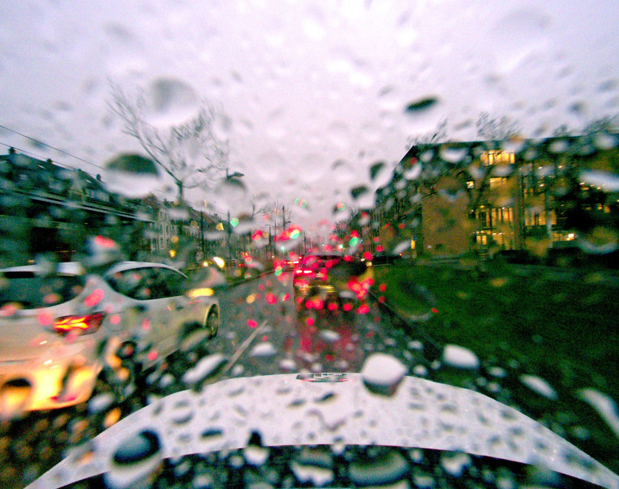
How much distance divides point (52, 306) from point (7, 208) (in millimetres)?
4071

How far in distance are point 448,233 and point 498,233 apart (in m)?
10.6

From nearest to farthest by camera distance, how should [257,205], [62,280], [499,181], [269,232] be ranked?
[62,280] < [499,181] < [257,205] < [269,232]

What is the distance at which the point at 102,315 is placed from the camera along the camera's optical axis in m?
2.94

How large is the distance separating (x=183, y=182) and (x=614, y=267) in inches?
721

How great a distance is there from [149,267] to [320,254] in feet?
17.2

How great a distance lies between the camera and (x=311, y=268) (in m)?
8.52

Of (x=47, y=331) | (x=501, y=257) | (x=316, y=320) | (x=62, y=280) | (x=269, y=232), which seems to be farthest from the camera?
(x=269, y=232)

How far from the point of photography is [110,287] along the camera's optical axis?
9.96ft

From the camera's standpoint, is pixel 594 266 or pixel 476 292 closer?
pixel 476 292

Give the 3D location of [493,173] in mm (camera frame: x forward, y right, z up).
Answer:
(13187, 7883, 2967)

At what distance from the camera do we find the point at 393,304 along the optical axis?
8068 millimetres

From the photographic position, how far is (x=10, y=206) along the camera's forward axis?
5403mm

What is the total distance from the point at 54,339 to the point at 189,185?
11.8 m

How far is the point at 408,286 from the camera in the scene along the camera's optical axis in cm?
1148

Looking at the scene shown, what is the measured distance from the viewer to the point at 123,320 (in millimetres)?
3220

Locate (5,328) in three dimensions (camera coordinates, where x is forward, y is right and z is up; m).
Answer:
(2.23, -2.14, -0.58)

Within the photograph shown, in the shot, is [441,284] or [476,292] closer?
[476,292]

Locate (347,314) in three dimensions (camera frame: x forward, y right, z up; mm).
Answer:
(8303, 1033, -1851)

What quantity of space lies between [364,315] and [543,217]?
22.0 metres

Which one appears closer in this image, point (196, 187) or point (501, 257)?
point (196, 187)

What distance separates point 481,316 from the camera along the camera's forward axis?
6.03 m

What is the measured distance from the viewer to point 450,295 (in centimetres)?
862
